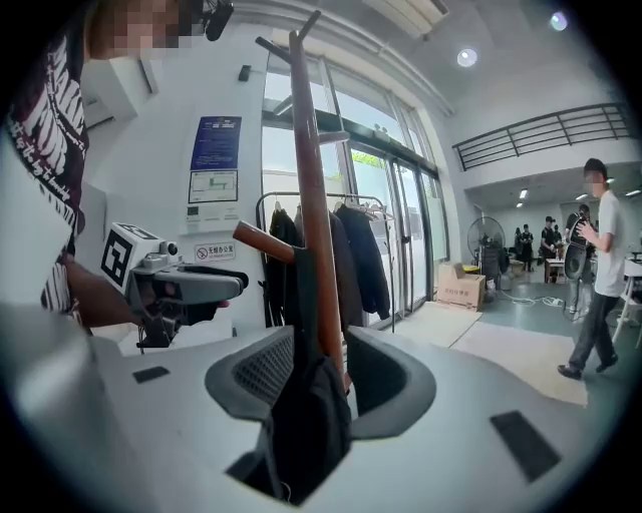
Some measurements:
Find the real distance, not the image one, between point x=294, y=250 and point x=422, y=195. Use mm. No need to be exact. Leave out the unit.
=> 2885
Judge whether point x=340, y=270 lies more than 1900 millimeters away from the camera. True or false?
=> False
Quick one: depth of point x=239, y=182? Use mm. No need to be exact. Leave out the unit.
=> 806
distance camera point x=422, y=195
Use mm. No need to be exact. Leave out the unit.
=> 2201
Camera-to-point x=294, y=250 range? Use mm. No need to be exact. Leave out the unit.
=> 154
Camera-to-point x=446, y=264 range? Use mm. No need to be exact. Leave out the unit.
=> 2088
How far into the scene is point x=377, y=208, counting from the camera? Use mm. No need to be exact. Leave out the unit.
=> 1077
